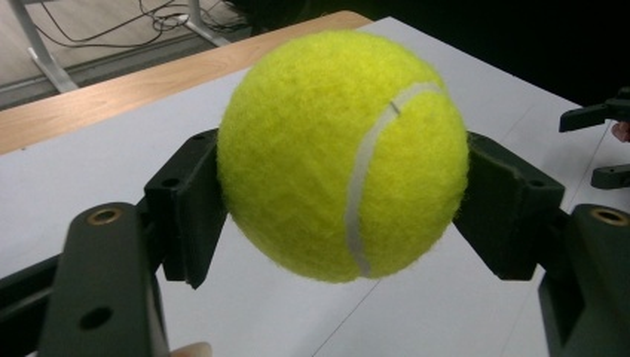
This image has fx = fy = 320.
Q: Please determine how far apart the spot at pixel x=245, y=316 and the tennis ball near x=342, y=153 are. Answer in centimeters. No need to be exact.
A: roughly 18 centimeters
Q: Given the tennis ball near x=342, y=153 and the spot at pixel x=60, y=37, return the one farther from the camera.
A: the spot at pixel x=60, y=37
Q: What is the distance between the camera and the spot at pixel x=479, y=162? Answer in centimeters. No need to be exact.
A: roughly 9 centimeters
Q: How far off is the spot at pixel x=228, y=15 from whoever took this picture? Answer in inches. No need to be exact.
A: roughly 84 inches
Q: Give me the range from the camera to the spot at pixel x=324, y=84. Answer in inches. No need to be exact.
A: roughly 3 inches
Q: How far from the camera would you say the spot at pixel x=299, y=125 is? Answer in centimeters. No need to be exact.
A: roughly 7 centimeters
